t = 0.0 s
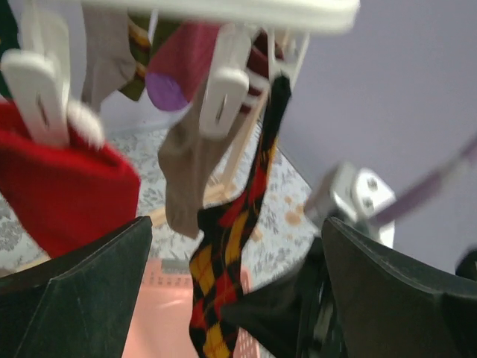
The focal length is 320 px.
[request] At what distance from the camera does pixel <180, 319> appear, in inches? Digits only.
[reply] 20.8
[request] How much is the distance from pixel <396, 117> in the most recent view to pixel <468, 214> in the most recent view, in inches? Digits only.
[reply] 9.4
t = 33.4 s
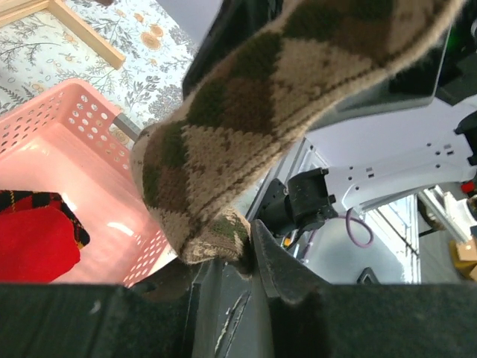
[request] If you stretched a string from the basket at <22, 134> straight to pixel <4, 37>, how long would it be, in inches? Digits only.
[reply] 6.8
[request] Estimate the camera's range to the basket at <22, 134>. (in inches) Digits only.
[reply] 14.1
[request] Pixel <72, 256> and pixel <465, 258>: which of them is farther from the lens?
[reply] pixel <465, 258>
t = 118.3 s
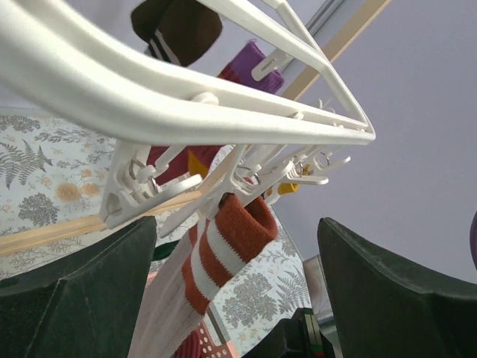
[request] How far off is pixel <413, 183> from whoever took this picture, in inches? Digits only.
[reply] 27.8
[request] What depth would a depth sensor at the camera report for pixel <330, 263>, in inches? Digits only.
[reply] 5.1
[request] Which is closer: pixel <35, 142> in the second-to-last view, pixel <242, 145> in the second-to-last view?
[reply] pixel <242, 145> in the second-to-last view
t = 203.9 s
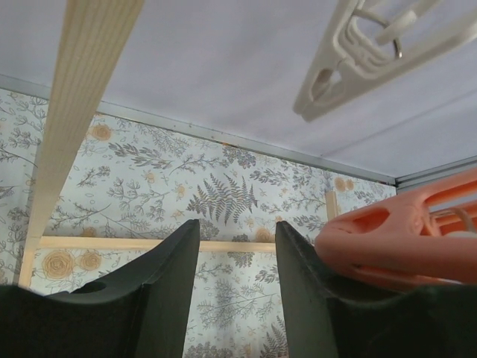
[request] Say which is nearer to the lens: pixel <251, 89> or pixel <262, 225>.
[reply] pixel <251, 89>
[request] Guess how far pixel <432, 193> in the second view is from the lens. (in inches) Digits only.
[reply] 50.8
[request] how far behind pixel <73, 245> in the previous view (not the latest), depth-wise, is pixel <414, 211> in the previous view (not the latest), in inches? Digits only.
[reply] 6.8
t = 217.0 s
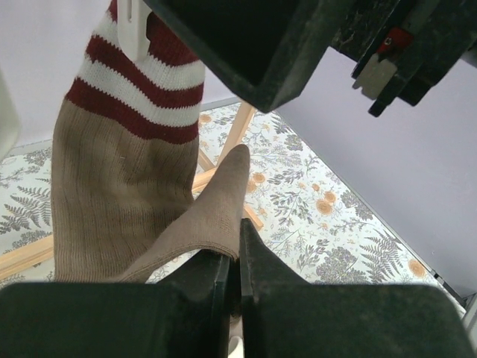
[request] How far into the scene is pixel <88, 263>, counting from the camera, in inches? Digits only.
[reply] 5.6
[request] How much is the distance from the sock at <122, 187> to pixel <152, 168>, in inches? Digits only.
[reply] 0.7
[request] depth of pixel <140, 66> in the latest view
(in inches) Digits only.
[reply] 5.4
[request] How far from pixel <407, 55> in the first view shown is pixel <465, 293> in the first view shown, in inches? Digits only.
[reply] 27.2
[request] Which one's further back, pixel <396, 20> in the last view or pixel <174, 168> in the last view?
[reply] pixel <174, 168> in the last view
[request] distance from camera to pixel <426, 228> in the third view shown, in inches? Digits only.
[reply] 27.5
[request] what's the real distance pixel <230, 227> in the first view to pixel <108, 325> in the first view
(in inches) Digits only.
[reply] 6.6
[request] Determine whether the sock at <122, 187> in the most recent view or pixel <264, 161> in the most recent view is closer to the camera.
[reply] sock at <122, 187> in the most recent view
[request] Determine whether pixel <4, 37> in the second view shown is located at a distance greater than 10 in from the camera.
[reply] Yes
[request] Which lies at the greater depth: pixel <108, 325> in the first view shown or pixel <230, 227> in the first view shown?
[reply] pixel <230, 227> in the first view shown
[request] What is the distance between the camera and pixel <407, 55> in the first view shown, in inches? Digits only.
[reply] 24.7
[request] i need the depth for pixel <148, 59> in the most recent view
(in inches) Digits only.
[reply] 5.3
